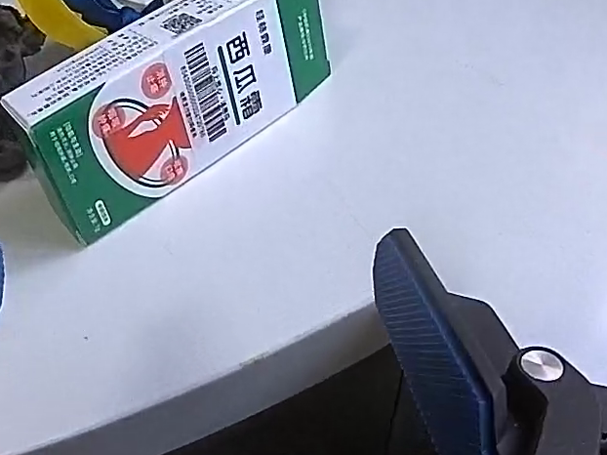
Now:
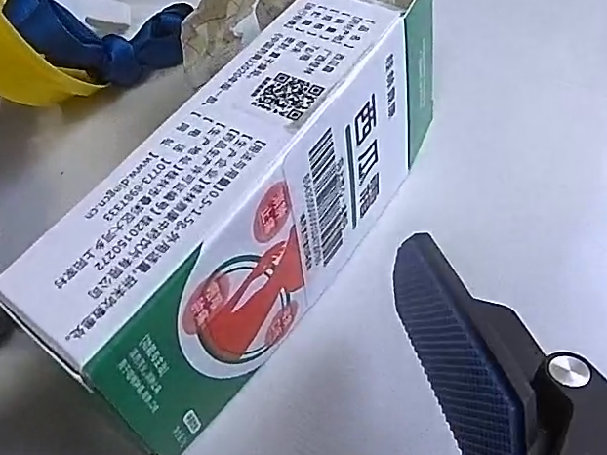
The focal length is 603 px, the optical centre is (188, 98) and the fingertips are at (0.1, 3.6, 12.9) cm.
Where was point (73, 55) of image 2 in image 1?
[98, 16]
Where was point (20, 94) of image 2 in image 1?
[60, 37]
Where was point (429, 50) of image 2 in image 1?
[316, 22]
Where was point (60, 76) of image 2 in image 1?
[89, 29]
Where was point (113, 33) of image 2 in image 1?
[130, 7]
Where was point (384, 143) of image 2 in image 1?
[262, 71]
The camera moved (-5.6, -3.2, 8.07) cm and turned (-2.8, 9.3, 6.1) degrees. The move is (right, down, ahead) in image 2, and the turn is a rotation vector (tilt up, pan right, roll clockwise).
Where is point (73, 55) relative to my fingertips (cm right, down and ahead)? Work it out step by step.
Match in image 1: (98, 16)
Lens distortion: small
Without the rotation = (98, 16) rotated by (2.8, -9.3, -6.1) degrees = (-17, -2)
Disparity in x = -17 - 73 = -90 px
Pixels from centre = -17 - 188 = -205 px
Depth = (focal length * move right - pixels from centre * move ahead) / disparity = (603 * (-5.6) - (-205) * 8.07) / (-90) = (-3376.8 - (-1654.35)) / (-90) = -1722.45 / (-90) = 19.1 cm
Right of the camera = (x - centre x) * depth / focal length = (73 - 188) * 19.1 / 603 = -3.6 cm
Down from the camera = (y - centre y) * depth / focal length = (55 - 98) * 19.1 / 603 = -1.4 cm
From the fingertips = (right, down, depth) - fingertips = (-3.6, -1.4, 19.1) - (0.1, 3.6, 12.9) = (-3.7, -5.0, 6.2) cm
Is that point where the fingertips would close? no
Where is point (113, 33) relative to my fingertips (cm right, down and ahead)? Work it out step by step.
Match in image 1: (130, 7)
Lens distortion: small
Without the rotation = (130, 7) rotated by (2.8, -9.3, -6.1) degrees = (16, -14)
Disparity in x = 16 - 113 = -97 px
Pixels from centre = 16 - 188 = -172 px
Depth = (focal length * move right - pixels from centre * move ahead) / disparity = (603 * (-5.6) - (-172) * 8.07) / (-97) = (-3376.8 - (-1388.04)) / (-97) = -1988.76 / (-97) = 20.5 cm
Right of the camera = (x - centre x) * depth / focal length = (113 - 188) * 20.5 / 603 = -2.5 cm
Down from the camera = (y - centre y) * depth / focal length = (33 - 98) * 20.5 / 603 = -2.2 cm
From the fingertips = (right, down, depth) - fingertips = (-2.5, -2.2, 20.5) - (0.1, 3.6, 12.9) = (-2.6, -5.8, 7.6) cm
Is that point where the fingertips would close? no
